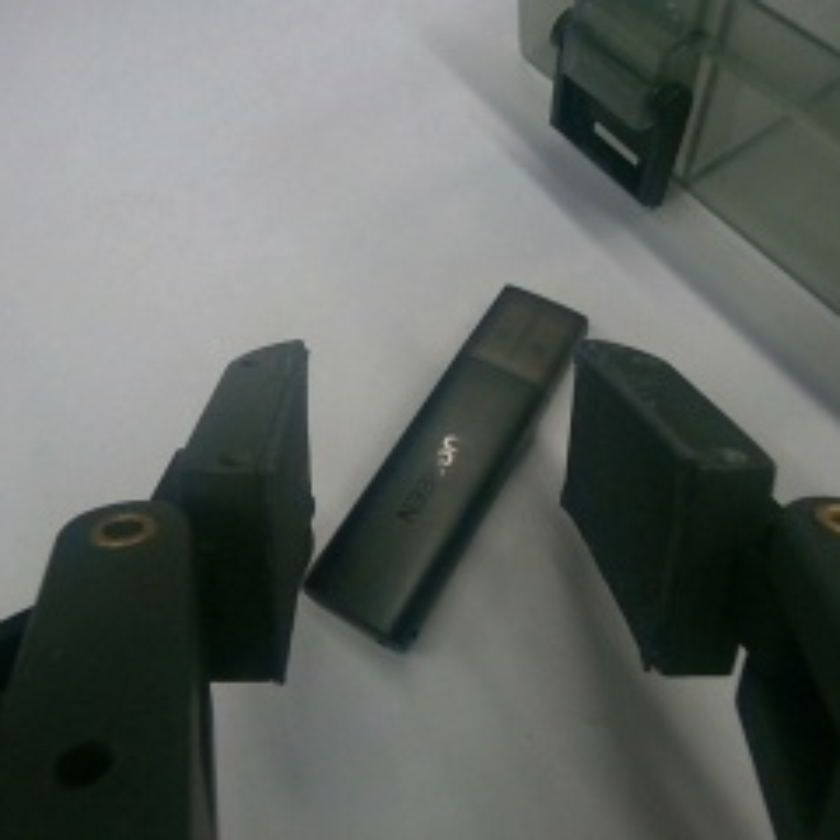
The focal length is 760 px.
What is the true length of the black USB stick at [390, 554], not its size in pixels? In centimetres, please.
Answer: close to 6.0 cm
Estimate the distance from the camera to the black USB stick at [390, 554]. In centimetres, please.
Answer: I'd estimate 11.0 cm.
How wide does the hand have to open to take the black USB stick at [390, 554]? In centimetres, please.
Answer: About 1.7 cm, judging by the image.
